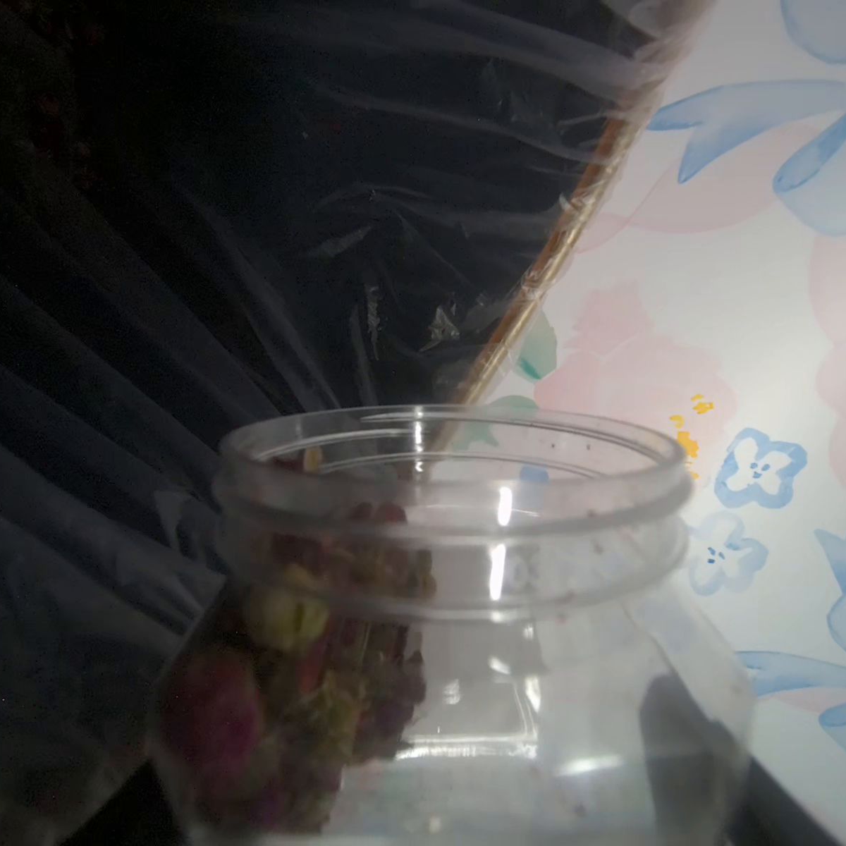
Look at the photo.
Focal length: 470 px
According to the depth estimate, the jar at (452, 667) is 7.7 centimeters from the camera.
